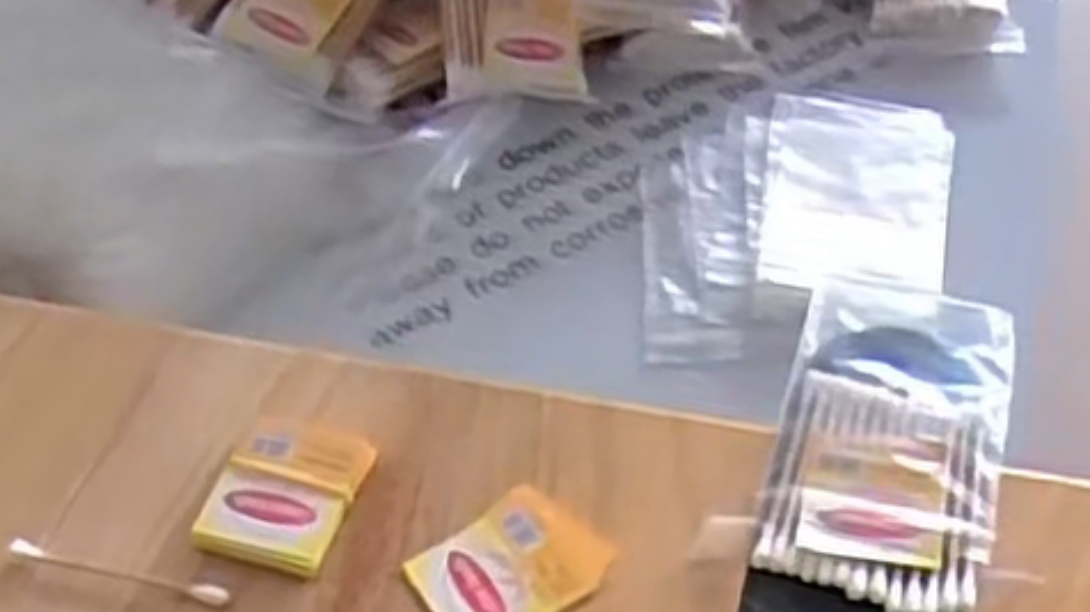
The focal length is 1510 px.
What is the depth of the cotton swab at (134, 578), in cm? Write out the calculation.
Opposite edges: (6, 547), (231, 600)
True size ≈ 6.8 cm
Apparent size = sqrt((231 - 6)^2 + (600 - 547)^2) = 231 px
Distance = focal length * true size / apparent size = 1510 * 6.8 / 231 = 44.5 cm
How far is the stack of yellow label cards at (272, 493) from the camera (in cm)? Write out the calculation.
Opposite edges: (317, 427), (249, 564)
True size ≈ 4.7 cm
Apparent size = sqrt((317 - 249)^2 + (564 - 427)^2) = 153 px
Distance = focal length * true size / apparent size = 1510 * 4.7 / 153 = 46.4 cm
